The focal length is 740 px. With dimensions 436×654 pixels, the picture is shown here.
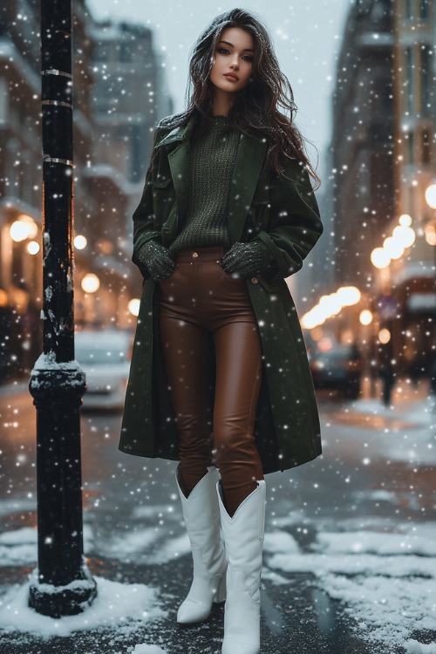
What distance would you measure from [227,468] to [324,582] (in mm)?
1123

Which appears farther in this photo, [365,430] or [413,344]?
[413,344]

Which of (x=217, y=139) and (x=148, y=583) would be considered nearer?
(x=217, y=139)

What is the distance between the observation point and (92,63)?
54781mm

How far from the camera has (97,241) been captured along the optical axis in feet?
162

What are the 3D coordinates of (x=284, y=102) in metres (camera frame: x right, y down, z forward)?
(0.25, -0.83, 2.75)

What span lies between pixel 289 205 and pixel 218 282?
1.33 ft

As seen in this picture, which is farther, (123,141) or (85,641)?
(123,141)

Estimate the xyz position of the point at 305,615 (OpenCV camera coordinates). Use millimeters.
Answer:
(346, 1139, 2941)

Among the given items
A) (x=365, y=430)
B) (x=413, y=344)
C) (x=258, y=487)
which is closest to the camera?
(x=258, y=487)

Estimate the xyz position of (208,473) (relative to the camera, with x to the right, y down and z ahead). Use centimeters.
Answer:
(-3, 56, 283)

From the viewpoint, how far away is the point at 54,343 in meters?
2.95

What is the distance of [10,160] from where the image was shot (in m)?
31.6

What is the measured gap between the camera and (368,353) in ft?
134

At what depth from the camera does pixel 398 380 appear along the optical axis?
1190 inches

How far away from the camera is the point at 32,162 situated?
34.3 metres

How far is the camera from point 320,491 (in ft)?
18.6

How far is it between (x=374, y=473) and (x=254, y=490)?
421 cm

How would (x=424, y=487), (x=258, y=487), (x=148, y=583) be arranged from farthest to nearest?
(x=424, y=487) > (x=148, y=583) > (x=258, y=487)

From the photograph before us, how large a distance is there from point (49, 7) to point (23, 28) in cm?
3033

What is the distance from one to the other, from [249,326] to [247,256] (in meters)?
0.26

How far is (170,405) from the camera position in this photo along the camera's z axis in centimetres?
288

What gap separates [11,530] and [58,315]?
183cm
